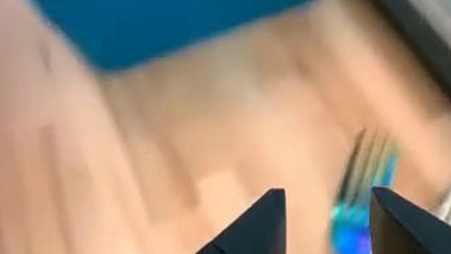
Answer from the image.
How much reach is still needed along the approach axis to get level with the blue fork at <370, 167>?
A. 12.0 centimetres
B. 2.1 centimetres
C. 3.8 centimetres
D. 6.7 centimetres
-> A. 12.0 centimetres
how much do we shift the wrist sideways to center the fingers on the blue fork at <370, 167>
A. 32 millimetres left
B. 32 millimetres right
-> B. 32 millimetres right
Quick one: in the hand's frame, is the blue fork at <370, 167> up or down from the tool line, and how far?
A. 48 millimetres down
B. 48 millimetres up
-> A. 48 millimetres down
